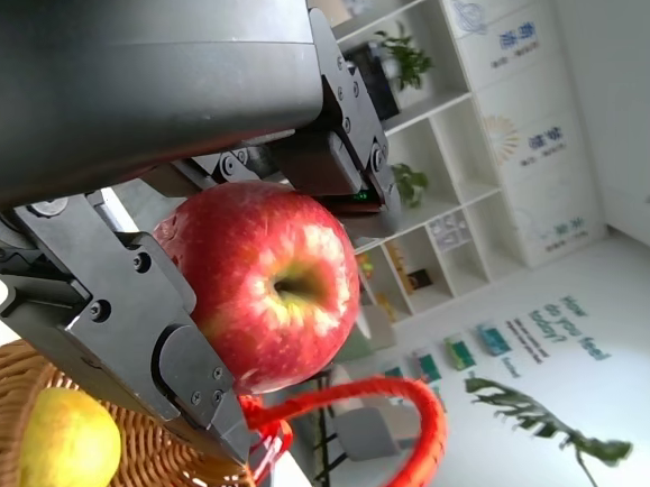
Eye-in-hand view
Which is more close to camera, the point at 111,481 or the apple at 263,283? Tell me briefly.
The apple at 263,283 is the nearer one.
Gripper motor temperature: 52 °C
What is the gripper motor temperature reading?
52 °C
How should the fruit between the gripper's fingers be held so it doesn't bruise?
Gently, with light, even pressure
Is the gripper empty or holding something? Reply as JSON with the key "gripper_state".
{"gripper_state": "holding something"}
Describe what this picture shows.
A robot gripper holds a red apple near a wicker basket with a yellow fruit in it, in a bright room with white shelves and plants in the background.
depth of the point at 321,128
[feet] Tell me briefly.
The camera is 0.4ft from the point at 321,128.
